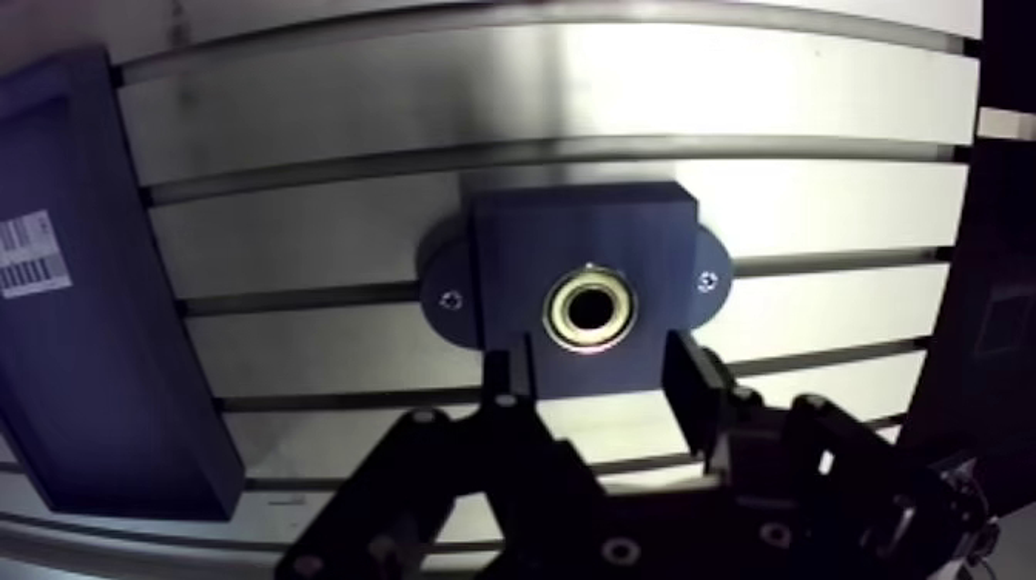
(1) Were the metal bearing at [591, 301] and the unreadable barcode label at [34, 269] swapped, would the camera then see the unreadable barcode label at [34, 269] to the left or right of the metal bearing at [591, 301]?
Solution: Right
(2) Which direction, left or right in the image, do you nudge the metal bearing at [591, 301] to move it nearer the unreadable barcode label at [34, 269]?
Solution: Left
